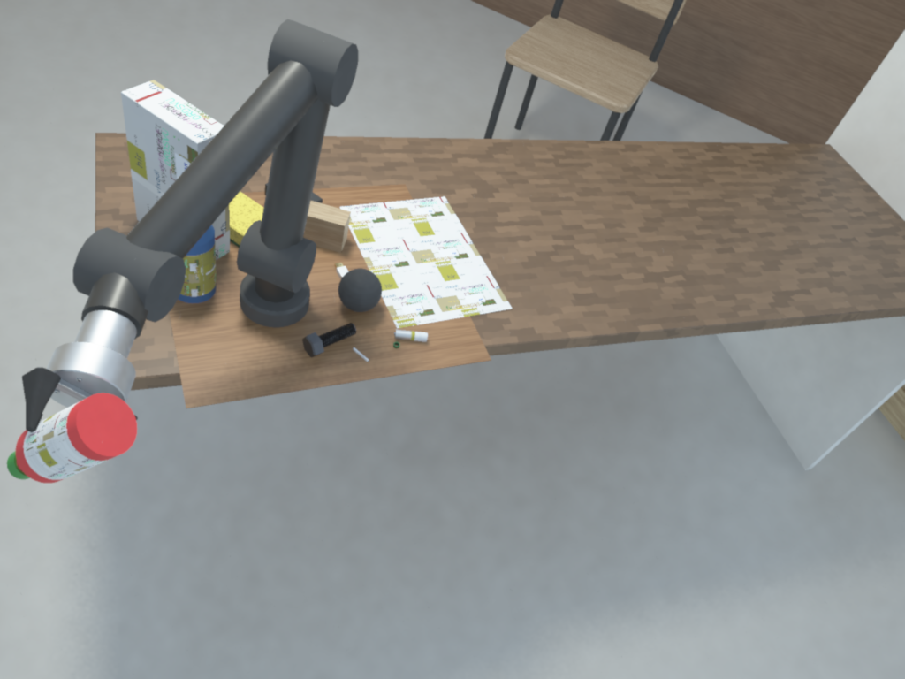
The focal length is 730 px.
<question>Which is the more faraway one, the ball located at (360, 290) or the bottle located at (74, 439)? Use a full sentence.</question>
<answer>Between the bottle located at (74, 439) and the ball located at (360, 290), the one that lies farther from the camera is the ball.</answer>
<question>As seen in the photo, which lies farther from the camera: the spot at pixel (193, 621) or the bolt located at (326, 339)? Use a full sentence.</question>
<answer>Of the spot at pixel (193, 621) and the bolt located at (326, 339), the one farther from the camera is the spot at pixel (193, 621).</answer>
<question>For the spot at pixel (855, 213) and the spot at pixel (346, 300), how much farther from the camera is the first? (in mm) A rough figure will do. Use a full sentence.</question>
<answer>Taking the spot at pixel (346, 300) as the reference, the spot at pixel (855, 213) is farther away by 582 mm.</answer>
